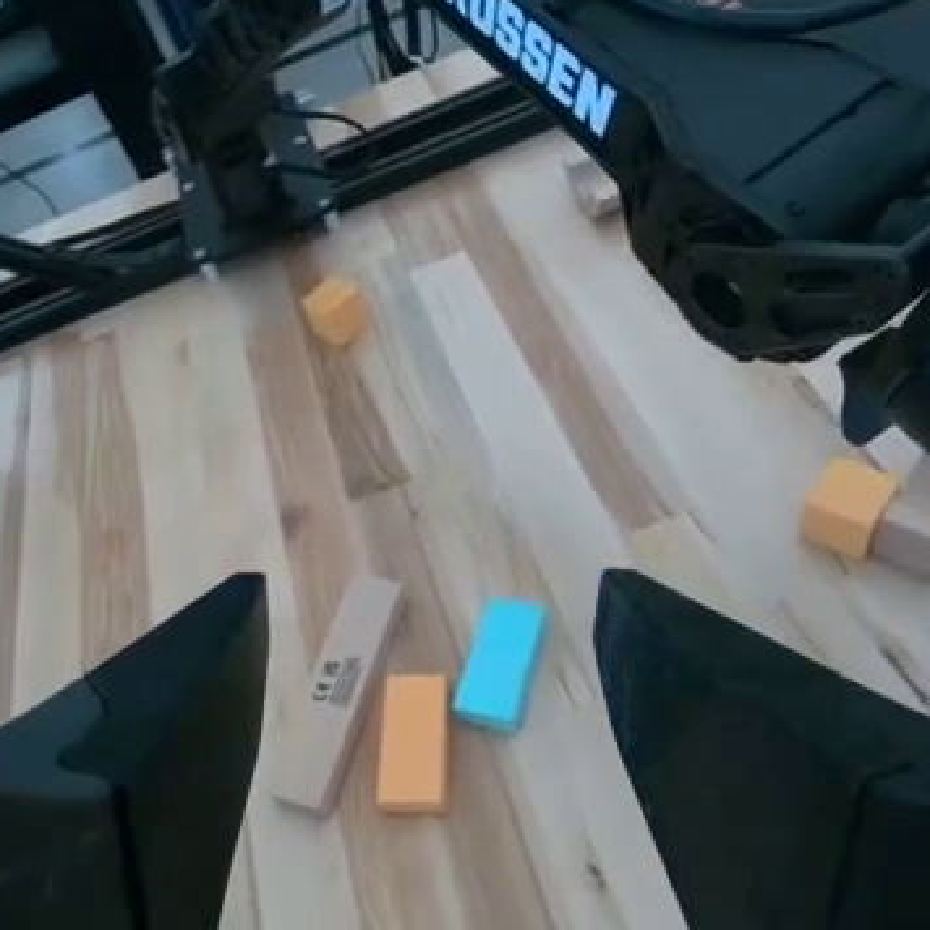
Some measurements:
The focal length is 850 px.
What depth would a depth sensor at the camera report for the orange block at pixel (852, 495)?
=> 38.6 cm.
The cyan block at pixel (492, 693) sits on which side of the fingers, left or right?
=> Right.
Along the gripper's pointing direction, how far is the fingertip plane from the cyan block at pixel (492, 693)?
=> 23.6 cm.
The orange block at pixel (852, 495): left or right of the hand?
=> Right.
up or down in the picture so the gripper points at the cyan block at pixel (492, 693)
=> Down.
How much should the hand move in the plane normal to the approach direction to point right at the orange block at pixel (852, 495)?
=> Right: 21.8 cm, down: 9.1 cm.
